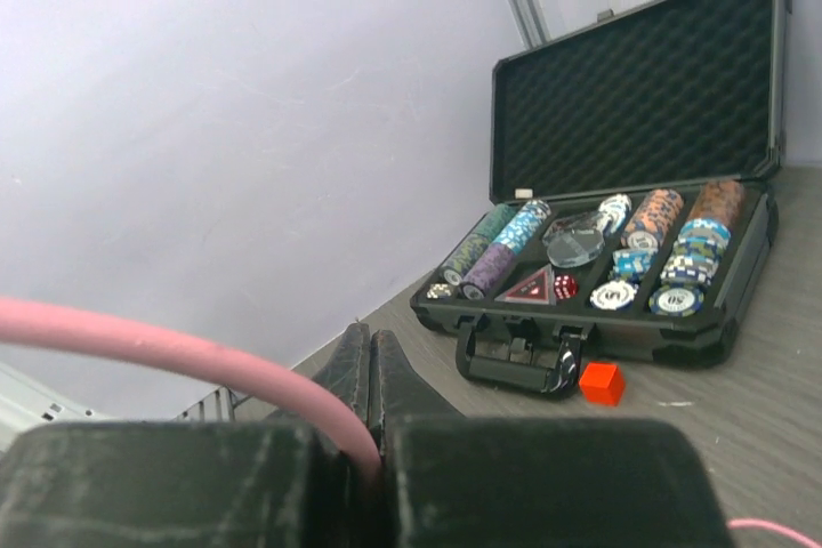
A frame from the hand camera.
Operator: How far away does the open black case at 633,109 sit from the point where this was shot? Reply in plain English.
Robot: The open black case at 633,109 has a depth from the camera of 22.5 inches.
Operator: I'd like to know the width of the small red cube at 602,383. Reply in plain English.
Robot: A gripper closing on the small red cube at 602,383 needs an opening of about 1.5 inches.
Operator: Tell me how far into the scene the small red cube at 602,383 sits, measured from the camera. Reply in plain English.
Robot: The z-distance from the camera to the small red cube at 602,383 is 15.9 inches.
